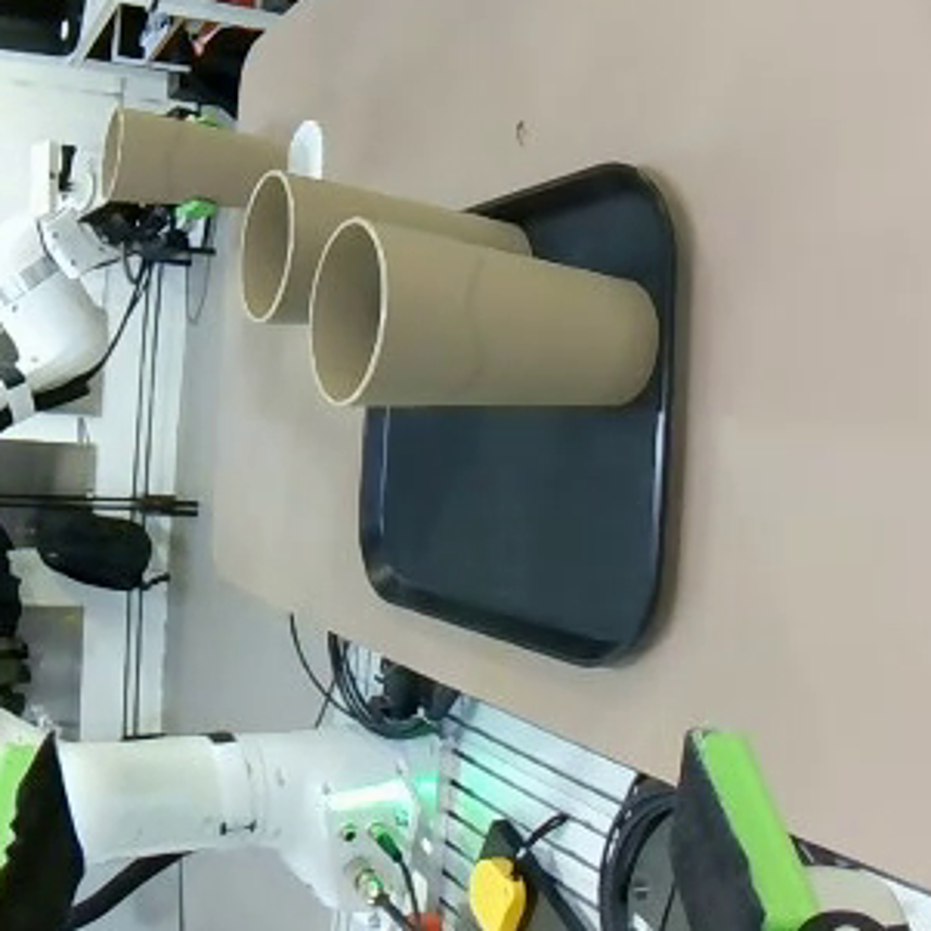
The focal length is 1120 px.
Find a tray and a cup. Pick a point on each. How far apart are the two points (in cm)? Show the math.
Tray: at (514, 524), depth ≈ 65.8 cm
Cup: at (425, 323), depth ≈ 47.9 cm
Offset across the image ≈ 11.8 cm
Depth offset = 65.8 - 47.9 = 17.9 cm
Distance = sqrt(offset across the image^2 + depth offset^2) = sqrt(11.8^2 + 17.9^2) = 21.4 cm
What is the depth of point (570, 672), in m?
0.599
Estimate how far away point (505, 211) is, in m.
0.662
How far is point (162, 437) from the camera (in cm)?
453.7
